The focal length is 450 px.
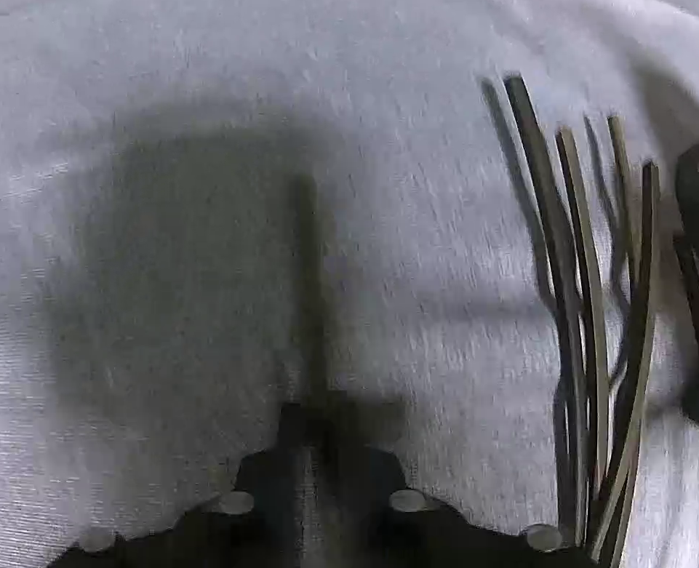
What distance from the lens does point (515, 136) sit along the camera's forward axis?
0.161m

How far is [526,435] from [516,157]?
10.2 centimetres

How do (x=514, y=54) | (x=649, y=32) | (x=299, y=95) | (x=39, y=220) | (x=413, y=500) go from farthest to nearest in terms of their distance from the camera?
1. (x=649, y=32)
2. (x=514, y=54)
3. (x=299, y=95)
4. (x=39, y=220)
5. (x=413, y=500)

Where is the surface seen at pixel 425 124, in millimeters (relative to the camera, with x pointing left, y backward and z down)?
(-29, -156, -59)

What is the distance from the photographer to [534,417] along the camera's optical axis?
14.0 cm

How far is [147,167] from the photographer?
13.6cm

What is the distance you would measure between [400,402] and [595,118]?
15.4cm

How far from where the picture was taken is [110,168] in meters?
0.133

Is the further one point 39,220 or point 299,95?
point 299,95

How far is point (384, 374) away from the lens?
134 millimetres

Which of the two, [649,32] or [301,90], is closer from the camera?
[301,90]

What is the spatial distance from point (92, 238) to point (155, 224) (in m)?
0.022

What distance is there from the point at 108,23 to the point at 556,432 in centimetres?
23.8

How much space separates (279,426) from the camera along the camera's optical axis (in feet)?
0.413

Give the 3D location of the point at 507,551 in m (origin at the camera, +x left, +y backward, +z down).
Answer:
(-0.029, -0.064, 0.046)

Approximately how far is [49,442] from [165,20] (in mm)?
166

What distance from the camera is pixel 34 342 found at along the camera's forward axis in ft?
0.385

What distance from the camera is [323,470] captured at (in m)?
0.123

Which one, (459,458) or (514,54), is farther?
(514,54)

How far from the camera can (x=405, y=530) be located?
71mm

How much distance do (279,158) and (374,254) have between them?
0.147 ft

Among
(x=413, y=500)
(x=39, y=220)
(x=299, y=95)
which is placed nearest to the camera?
(x=413, y=500)

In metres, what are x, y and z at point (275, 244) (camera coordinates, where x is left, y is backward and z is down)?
(0.023, -0.137, -0.012)
